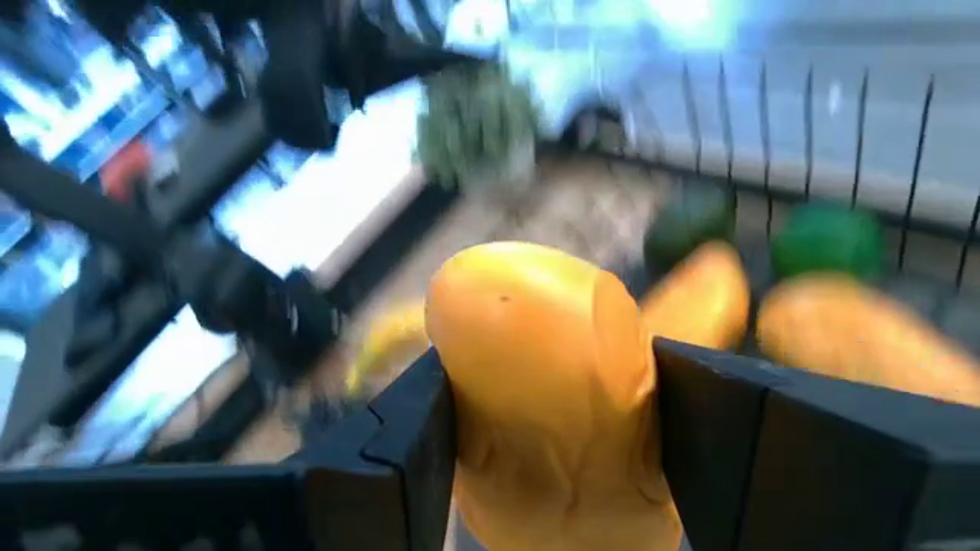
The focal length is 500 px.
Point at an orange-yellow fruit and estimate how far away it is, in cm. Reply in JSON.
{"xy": [536, 368], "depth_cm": 7.9}
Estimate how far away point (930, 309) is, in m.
0.292
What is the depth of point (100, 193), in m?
0.453
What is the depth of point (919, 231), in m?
0.321
